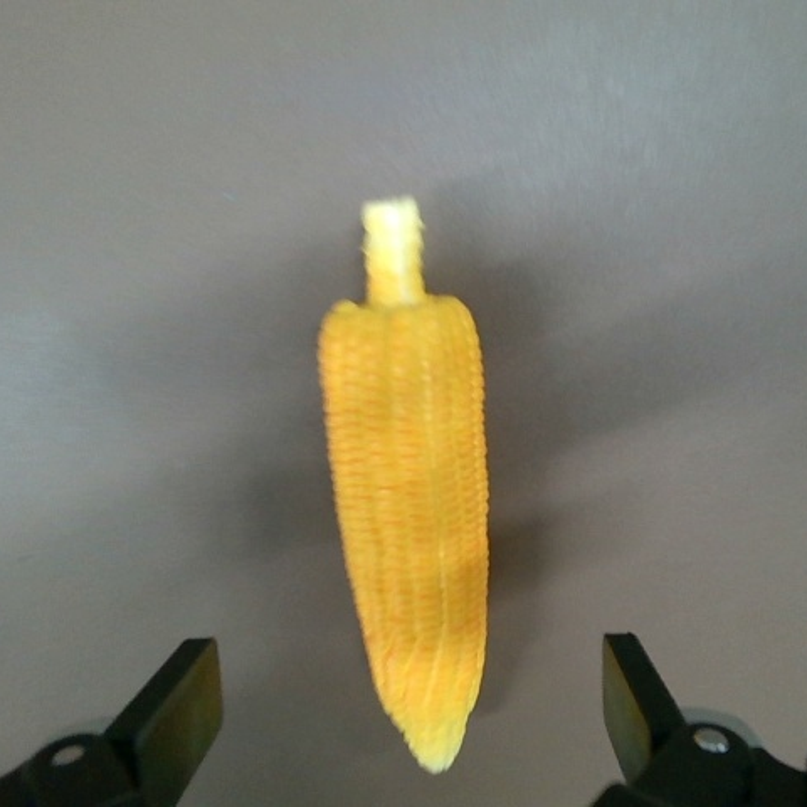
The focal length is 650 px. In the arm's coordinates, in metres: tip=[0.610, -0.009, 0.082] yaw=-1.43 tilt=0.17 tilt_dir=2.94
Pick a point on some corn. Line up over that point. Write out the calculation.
Corn: at (402, 353)
Spot straight below the gripper: (429, 551)
Offset right in the image: about -0.007 m
Offset up in the image: about 0.064 m
Image right, in the arm's axes = (cos(yaw), sin(yaw)) = (cos(-1.43), sin(-1.43)) = (0.140, -0.990)
Image up, in the arm's axes = (-sin(yaw), cos(yaw)) = (0.990, 0.140)
Move = offset right * image right + offset up * image up = -0.007 * (0.140, -0.990) + 0.064 * (0.990, 0.140) = (0.062, 0.016) m
Target = tip + move = (0.610, -0.009) + (0.062, 0.016) = (0.672, 0.007) m
Length of the move = sqrt(0.062^2 + 0.016^2) = 0.064 m
Already lined up (within 0.02 m)? 0.064 >= 0.02, so no
